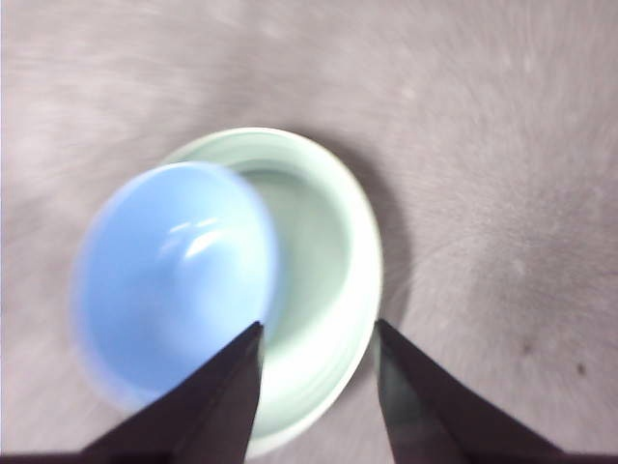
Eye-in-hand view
<question>What's the 3D distance point (568, 114) to point (504, 340)?</question>
<answer>Roughly 0.129 m.</answer>
<question>depth of the bowl seen at (165, 279)
Write "not visible" for anything that's not in the picture.</question>
<answer>Roughly 0.294 m.</answer>
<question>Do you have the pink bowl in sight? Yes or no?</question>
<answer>No.</answer>
<question>Tell me the distance from the viewpoint to point (236, 301).</question>
<answer>Roughly 0.281 m.</answer>
